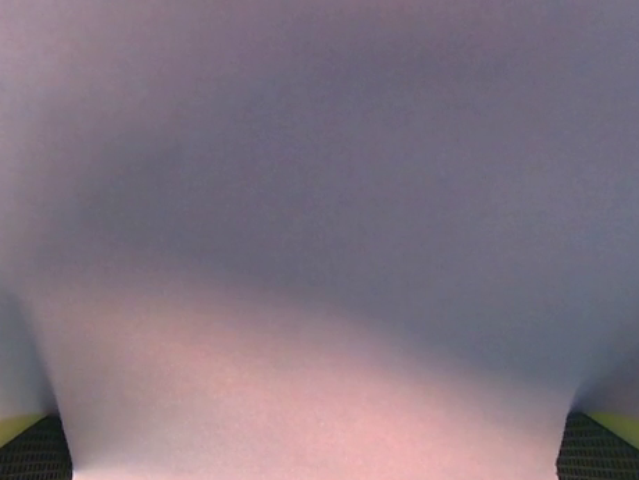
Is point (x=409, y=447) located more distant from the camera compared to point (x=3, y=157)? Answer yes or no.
yes
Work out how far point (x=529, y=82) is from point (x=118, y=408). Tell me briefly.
Looks like 8.0cm.
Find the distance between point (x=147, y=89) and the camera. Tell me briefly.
Roughly 6.9cm from the viewpoint.
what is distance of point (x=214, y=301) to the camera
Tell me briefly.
About 8.2cm from the camera.
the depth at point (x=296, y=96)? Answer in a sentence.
That's 7.0cm.
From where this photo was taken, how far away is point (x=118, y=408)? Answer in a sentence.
It's 9.0cm away.
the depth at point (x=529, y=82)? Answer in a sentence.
It's about 7.0cm away.
